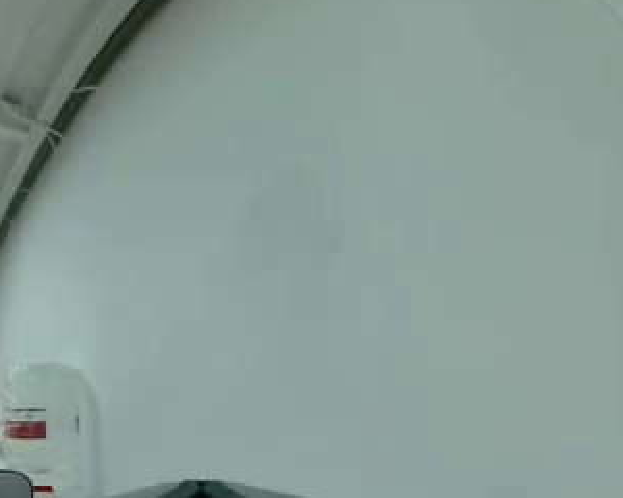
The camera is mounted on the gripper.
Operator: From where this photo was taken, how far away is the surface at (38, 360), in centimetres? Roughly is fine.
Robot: 104cm
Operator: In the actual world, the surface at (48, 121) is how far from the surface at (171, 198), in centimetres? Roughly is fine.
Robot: 143cm
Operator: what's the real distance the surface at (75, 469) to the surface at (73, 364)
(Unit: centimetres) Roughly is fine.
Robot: 40cm
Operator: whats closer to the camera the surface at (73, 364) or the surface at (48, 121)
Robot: The surface at (73, 364)
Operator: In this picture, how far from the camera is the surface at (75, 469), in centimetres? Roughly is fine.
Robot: 64cm
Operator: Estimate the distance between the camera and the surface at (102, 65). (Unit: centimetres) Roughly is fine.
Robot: 137cm
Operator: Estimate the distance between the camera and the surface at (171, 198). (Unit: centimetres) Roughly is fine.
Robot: 77cm
